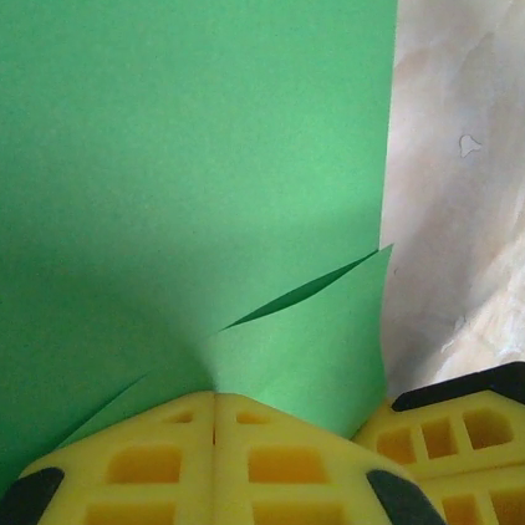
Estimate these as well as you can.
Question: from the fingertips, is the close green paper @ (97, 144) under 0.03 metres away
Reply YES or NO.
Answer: NO

